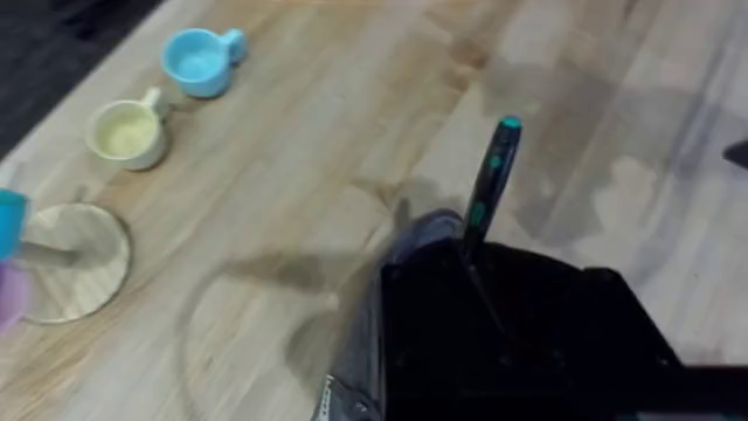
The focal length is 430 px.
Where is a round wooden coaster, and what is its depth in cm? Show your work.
Position in the image: (76, 227)
Endpoints: (69, 204), (81, 316)
Size in pixels = sqrt((81 - 69)^2 + (316 - 204)^2) = 113 px
Actual size: about 9.8 cm
Depth = focal length * actual size / size in pixels = 430 * 9.8 / 113 = 37.3 cm
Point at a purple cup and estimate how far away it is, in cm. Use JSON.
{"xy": [16, 280], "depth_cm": 28.9}
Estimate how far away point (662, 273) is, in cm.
41.5
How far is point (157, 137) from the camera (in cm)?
36.6
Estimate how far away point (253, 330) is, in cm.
36.6
